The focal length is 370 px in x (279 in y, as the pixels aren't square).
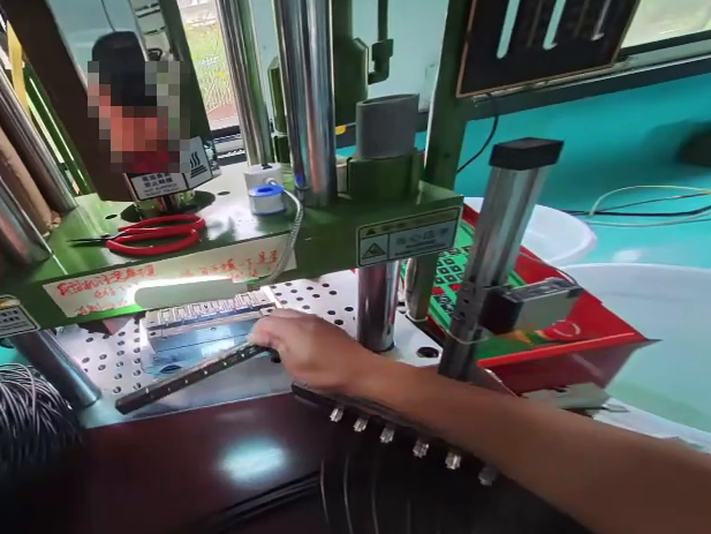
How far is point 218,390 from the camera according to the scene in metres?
0.401

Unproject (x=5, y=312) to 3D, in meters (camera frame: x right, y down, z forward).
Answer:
(-0.264, 0.051, 0.216)

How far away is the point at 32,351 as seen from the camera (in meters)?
0.288

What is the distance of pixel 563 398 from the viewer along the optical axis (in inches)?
23.26

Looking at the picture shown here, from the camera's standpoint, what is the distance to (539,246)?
4.476ft

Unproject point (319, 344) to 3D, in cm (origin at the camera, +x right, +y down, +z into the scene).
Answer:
(-2.9, 8.6, 33.2)

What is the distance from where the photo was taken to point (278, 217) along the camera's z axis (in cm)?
32.6

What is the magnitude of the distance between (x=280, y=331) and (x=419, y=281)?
200 mm

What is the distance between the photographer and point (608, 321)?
1.988ft

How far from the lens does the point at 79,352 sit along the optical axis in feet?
1.382

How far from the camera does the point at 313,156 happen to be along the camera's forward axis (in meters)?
0.303

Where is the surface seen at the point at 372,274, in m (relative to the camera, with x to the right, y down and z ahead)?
(0.014, 0.009, 0.405)

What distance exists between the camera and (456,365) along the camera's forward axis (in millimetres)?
425
